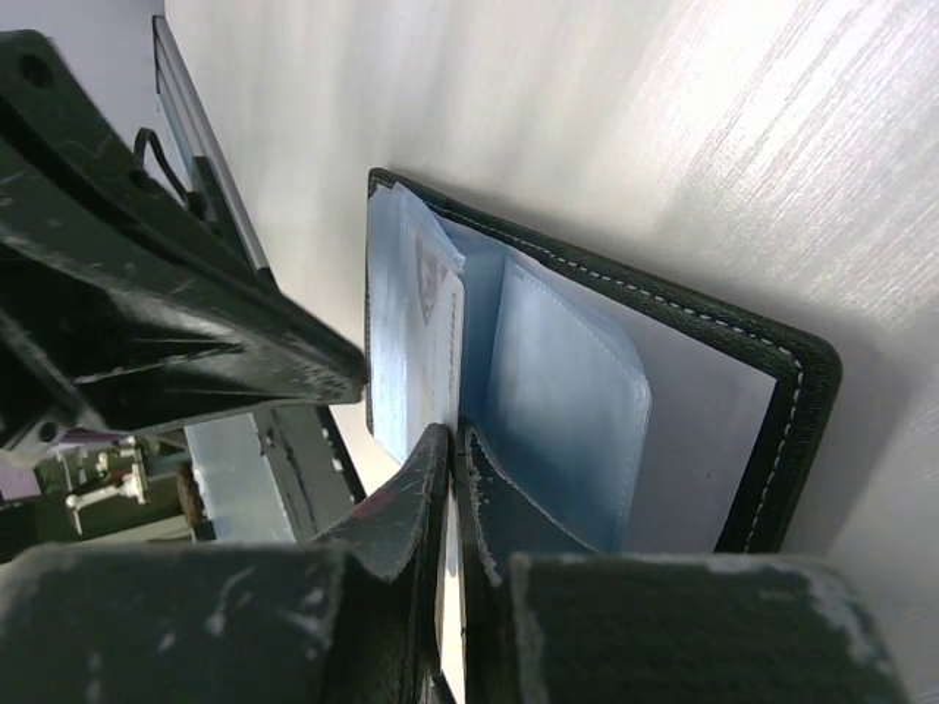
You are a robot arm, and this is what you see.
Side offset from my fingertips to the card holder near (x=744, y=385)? 0.048 m to the right
